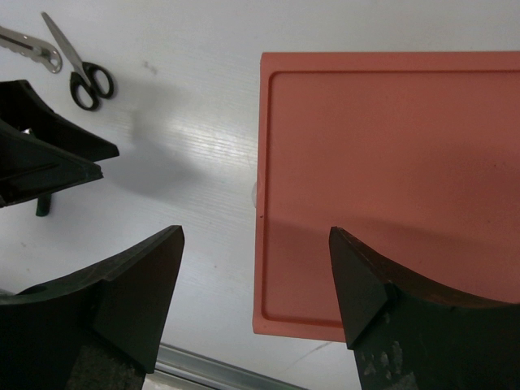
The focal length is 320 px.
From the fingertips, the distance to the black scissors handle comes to 41.3 centimetres.
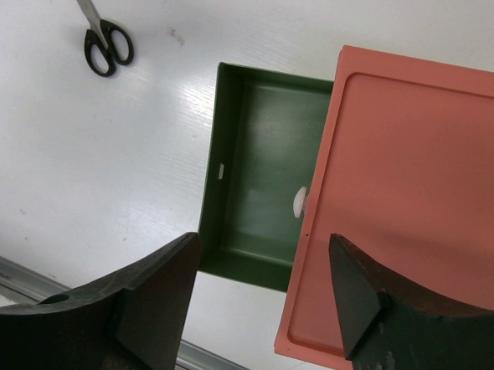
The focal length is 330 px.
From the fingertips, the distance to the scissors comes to 40.1 centimetres.
